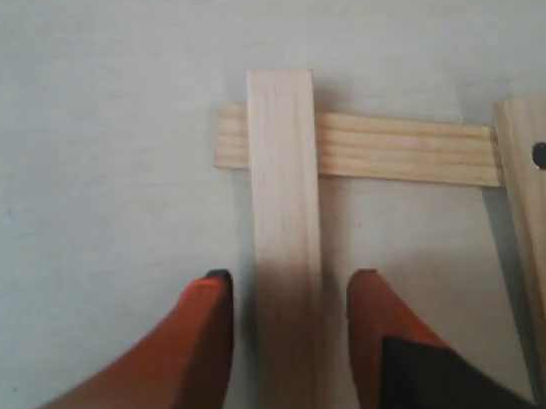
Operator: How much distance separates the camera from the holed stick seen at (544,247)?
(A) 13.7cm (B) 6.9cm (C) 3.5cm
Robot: (A) 13.7cm
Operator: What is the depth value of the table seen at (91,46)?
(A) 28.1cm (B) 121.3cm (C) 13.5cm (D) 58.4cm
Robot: (C) 13.5cm
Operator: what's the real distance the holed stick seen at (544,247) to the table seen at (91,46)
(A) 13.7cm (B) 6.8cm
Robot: (A) 13.7cm
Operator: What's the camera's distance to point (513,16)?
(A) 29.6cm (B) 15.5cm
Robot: (B) 15.5cm
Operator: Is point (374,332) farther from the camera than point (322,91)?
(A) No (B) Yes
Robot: (A) No
